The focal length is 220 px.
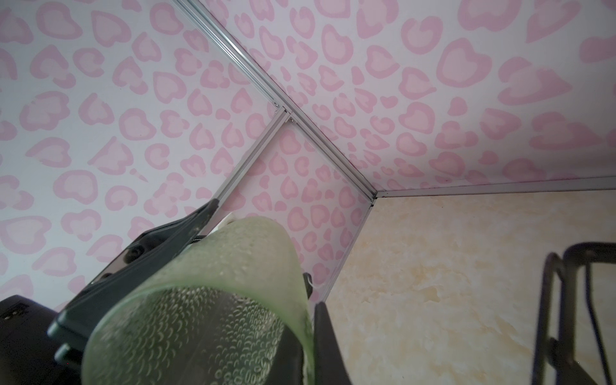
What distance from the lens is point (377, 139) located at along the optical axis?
561 mm

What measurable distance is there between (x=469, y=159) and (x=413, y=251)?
21.7cm

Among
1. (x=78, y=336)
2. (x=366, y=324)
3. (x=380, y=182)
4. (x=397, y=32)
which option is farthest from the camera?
(x=380, y=182)

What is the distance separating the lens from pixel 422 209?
21.29 inches

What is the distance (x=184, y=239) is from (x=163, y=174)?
19.81 inches

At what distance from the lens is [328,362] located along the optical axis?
0.06m

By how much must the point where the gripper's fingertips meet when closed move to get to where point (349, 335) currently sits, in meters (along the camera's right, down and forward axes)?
(0.099, 0.248, 0.389)

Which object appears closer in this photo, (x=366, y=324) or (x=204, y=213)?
(x=204, y=213)

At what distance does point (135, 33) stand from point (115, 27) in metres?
0.04

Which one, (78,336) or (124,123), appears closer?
(78,336)

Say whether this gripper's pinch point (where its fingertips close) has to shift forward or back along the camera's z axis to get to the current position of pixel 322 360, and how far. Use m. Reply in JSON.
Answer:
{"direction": "back", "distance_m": 0.031}

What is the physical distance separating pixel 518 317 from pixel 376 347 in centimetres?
23.6

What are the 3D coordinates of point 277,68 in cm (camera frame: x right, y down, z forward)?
(-7.5, -30.9, 56.8)

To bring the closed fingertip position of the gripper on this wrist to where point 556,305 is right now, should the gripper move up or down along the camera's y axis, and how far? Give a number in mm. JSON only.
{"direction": "down", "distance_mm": 86}

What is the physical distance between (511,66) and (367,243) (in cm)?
45.2

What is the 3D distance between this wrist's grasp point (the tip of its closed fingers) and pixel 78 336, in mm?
111

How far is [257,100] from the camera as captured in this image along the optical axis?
2.035ft

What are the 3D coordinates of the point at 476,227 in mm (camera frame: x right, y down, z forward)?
(329, 62, 413)

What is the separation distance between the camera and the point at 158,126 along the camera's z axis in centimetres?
52.0

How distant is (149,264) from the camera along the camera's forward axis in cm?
10.8

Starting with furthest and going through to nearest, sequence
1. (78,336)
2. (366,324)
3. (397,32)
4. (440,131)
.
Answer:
(366,324), (440,131), (397,32), (78,336)

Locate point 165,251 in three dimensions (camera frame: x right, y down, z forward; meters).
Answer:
(-0.072, 0.027, 0.110)

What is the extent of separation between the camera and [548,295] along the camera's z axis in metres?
0.09

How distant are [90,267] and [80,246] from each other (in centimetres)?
4.8

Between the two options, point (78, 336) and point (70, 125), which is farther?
point (70, 125)

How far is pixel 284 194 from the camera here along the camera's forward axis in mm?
654

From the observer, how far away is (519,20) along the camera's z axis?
0.26 metres
